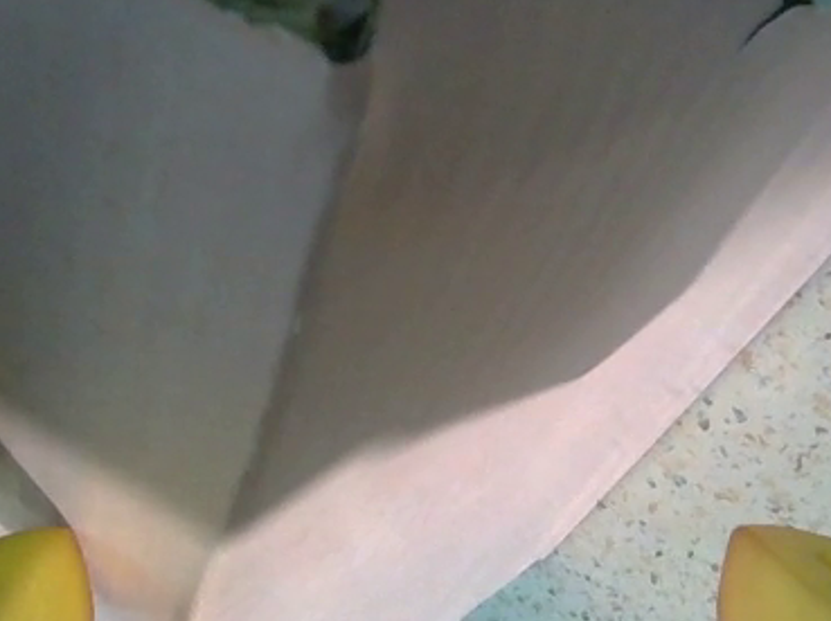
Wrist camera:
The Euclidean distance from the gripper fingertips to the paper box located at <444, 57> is 6.2cm.
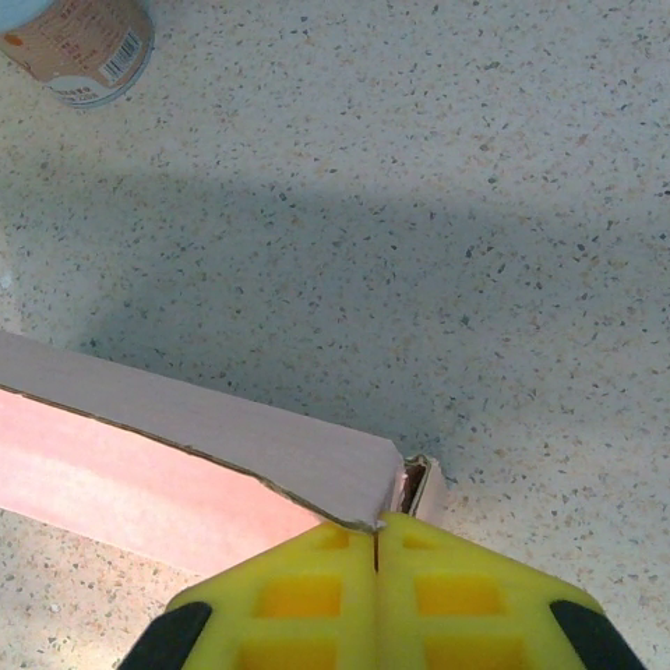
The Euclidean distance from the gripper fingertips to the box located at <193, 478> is 3.3cm.
